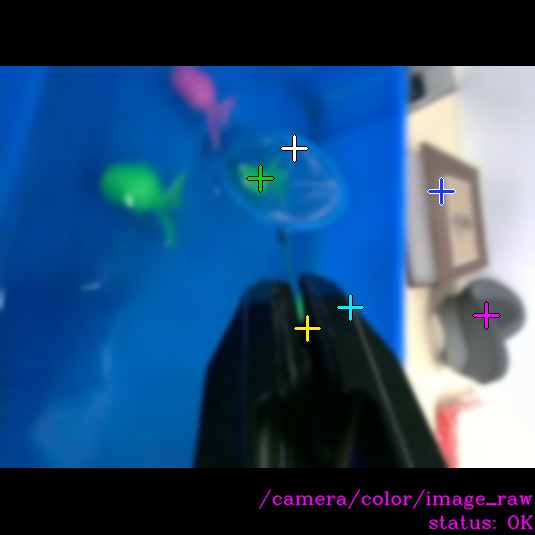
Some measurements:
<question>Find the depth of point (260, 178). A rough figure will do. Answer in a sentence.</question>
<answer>The depth of point (260, 178) is 177 mm.</answer>
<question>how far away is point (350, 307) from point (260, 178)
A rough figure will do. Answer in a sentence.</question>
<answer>The distance separating point (260, 178) and point (350, 307) is roughly 121 mm.</answer>
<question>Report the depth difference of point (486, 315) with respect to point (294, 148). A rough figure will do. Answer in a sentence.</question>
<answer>Measured from the camera, point (486, 315) sits behind point (294, 148) by 163 mm.</answer>
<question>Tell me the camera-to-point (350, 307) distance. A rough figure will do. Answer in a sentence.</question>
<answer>Point (350, 307) lies at roughly 72 mm from the camera.</answer>
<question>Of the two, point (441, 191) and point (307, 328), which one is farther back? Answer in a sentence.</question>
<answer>Of the two, point (441, 191) and point (307, 328), the farther is point (441, 191).</answer>
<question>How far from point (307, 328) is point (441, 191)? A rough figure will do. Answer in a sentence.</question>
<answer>The Euclidean distance from point (441, 191) to point (307, 328) measures 381 mm.</answer>
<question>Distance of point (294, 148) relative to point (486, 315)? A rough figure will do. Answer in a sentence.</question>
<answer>Measured point to point, point (486, 315) and point (294, 148) are 300 mm apart.</answer>
